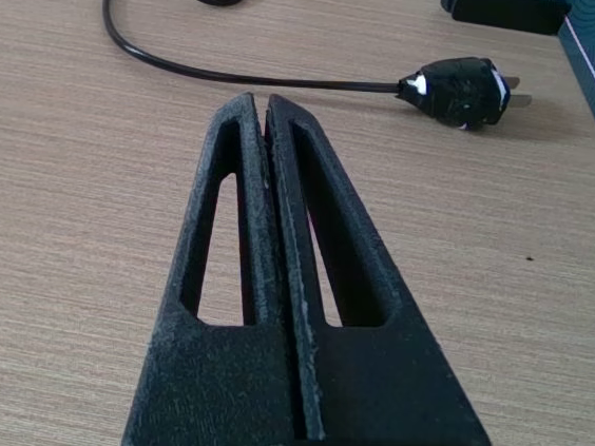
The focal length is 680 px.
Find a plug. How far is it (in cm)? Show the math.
Pixel: (457, 89)
Opposite edges: (405, 101), (513, 87)
Size in the image = sqrt((513 - 405)^2 + (101 - 87)^2) = 109 px
Real size: about 4.9 cm
Distance = focal length * real size / size in the image = 680 * 4.9 / 109 = 30.6 cm
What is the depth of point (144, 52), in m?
0.33
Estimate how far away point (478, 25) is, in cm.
39.1
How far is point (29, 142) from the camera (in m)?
0.27
